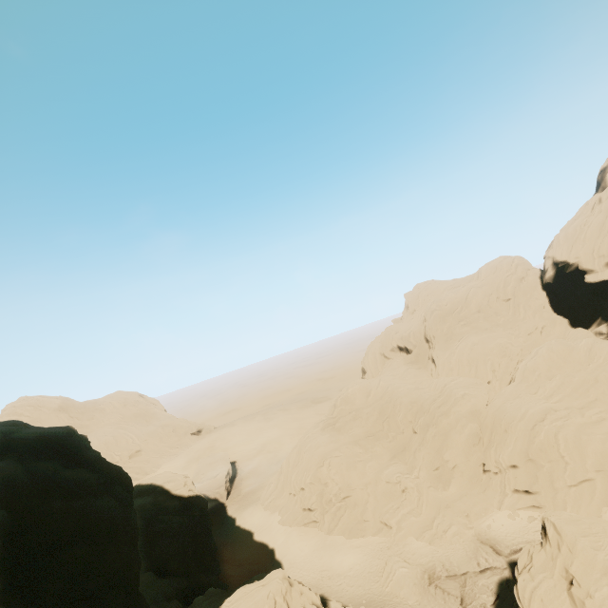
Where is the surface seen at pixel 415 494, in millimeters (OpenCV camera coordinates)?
(13896, 23711, 37844)

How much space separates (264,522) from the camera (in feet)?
148

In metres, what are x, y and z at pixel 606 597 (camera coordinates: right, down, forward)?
(14.76, 14.30, 14.83)

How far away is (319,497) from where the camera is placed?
136 ft

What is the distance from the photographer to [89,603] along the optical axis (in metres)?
20.6

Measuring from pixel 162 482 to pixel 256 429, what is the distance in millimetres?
35851

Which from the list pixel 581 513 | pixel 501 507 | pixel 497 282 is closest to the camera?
pixel 581 513

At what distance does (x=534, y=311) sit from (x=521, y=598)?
4518 cm

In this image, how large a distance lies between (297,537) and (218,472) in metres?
23.0

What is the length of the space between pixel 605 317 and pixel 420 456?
33.5 m

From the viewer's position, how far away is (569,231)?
1855 inches

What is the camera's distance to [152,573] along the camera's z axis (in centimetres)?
3247

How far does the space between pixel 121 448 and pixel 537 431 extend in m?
80.2

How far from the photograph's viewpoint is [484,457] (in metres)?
37.2

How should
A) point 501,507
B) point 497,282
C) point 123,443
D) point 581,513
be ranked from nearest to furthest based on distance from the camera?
point 581,513 → point 501,507 → point 497,282 → point 123,443

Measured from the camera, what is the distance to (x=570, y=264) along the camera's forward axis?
4556 cm

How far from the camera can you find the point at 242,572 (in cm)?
3794

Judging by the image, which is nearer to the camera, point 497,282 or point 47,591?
point 47,591

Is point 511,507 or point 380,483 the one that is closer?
point 511,507

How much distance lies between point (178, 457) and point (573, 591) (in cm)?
7540

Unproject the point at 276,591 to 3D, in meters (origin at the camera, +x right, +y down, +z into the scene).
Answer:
(-1.81, 19.23, 20.34)

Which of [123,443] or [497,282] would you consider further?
[123,443]

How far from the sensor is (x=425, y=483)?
37938 millimetres
